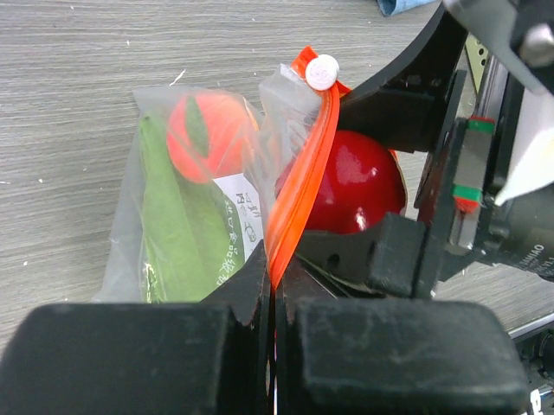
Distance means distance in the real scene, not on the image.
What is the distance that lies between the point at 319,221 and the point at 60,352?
5.92 inches

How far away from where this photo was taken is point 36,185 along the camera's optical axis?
0.969 feet

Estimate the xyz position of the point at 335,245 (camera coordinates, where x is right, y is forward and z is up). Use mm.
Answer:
(22, 129, -14)

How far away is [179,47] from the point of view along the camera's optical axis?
1.133 ft

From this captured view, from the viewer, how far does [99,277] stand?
1.003ft

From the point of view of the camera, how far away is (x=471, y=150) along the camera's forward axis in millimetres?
99

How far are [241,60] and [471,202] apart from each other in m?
0.33

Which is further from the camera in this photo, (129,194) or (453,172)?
(129,194)

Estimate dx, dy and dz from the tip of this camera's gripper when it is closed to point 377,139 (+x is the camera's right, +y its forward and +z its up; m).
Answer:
(0.062, 0.052, 0.058)

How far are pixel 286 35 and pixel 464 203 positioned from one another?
1.163 feet

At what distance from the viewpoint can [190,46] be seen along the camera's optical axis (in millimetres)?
349

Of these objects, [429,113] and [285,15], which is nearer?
[429,113]

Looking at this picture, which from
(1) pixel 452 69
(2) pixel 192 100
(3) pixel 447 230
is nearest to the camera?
(3) pixel 447 230

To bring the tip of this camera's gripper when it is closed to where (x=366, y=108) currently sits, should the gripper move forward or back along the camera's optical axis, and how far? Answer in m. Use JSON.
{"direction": "forward", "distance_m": 0.031}

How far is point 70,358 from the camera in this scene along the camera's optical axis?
3.1 cm

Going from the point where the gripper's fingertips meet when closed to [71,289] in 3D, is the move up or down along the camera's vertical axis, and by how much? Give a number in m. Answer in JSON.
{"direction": "down", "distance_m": 0.054}

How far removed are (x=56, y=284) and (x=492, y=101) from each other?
338 millimetres

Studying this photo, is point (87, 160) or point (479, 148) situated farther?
point (87, 160)

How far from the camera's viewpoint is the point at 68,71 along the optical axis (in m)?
0.31

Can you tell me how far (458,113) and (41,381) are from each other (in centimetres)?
52.7

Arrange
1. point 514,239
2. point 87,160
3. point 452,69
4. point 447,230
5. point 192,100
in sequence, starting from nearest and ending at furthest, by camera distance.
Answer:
point 447,230
point 514,239
point 452,69
point 87,160
point 192,100

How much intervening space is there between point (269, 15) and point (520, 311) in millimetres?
512

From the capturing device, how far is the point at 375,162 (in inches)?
7.13

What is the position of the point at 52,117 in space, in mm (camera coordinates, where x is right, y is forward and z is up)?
(-203, 303, 83)

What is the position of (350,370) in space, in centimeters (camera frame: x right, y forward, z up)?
(0.7, 3.1, -1.5)

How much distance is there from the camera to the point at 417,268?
0.09 m

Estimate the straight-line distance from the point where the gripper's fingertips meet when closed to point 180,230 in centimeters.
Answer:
19.4
